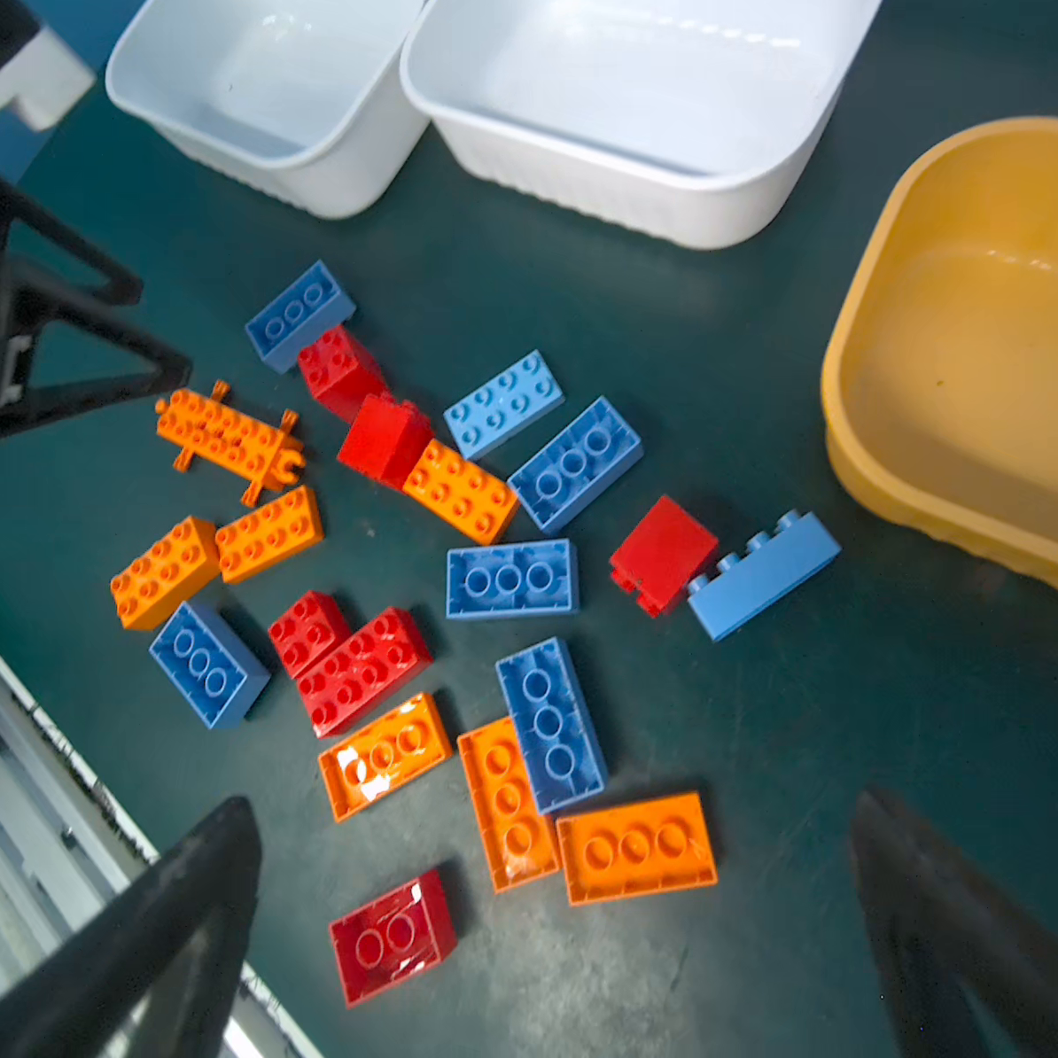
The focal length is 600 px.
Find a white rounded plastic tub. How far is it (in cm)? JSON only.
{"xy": [646, 111], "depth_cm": 37.5}
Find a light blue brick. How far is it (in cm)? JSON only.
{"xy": [209, 665], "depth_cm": 33.6}
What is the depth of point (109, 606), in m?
0.389
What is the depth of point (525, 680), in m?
0.282
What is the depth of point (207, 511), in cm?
38.9
